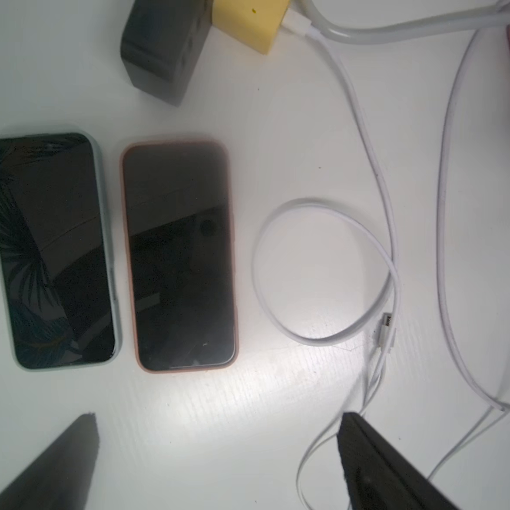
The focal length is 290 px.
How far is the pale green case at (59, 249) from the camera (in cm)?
18.8
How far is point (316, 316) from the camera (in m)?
0.218
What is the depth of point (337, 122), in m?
0.207
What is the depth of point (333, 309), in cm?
21.8
